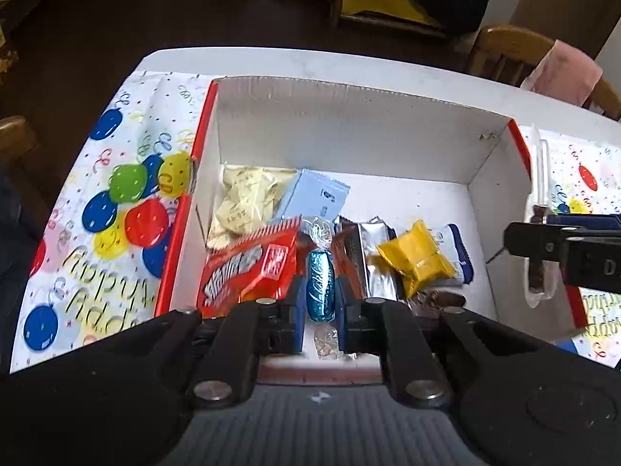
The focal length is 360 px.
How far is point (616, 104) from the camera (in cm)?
65.6
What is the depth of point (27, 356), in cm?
21.4
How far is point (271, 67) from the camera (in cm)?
46.6
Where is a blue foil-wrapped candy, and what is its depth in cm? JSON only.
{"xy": [316, 262], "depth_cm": 14.6}
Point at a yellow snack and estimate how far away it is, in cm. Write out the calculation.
Pixel: (415, 255)
Opposite edges: (400, 235), (430, 282)
Size in the image = sqrt((430 - 400)^2 + (282 - 235)^2) = 56 px
True size ≈ 4.6 cm
Depth = focal length * true size / size in the image = 360 * 4.6 / 56 = 29.6 cm
